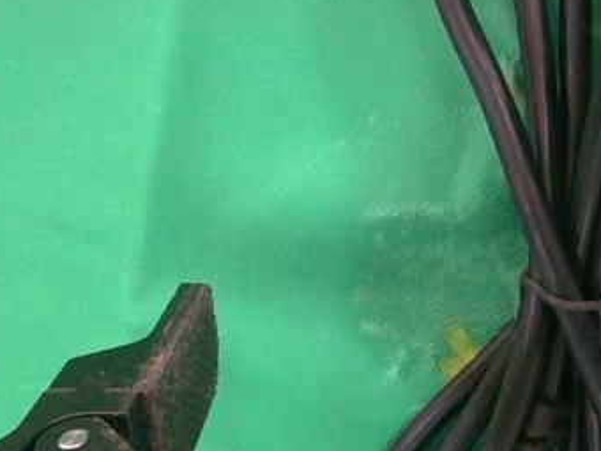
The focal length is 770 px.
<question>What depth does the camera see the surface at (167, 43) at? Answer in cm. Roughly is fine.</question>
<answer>19 centimetres</answer>
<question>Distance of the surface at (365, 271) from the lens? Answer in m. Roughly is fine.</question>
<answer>0.17 metres</answer>
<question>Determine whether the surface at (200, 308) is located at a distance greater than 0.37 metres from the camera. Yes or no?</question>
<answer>no</answer>
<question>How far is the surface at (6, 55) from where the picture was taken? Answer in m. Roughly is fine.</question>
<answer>0.20 metres</answer>
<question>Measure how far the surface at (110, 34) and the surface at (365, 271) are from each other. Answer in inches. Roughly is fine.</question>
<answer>3 inches</answer>
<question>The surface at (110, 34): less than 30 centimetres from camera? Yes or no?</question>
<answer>yes</answer>
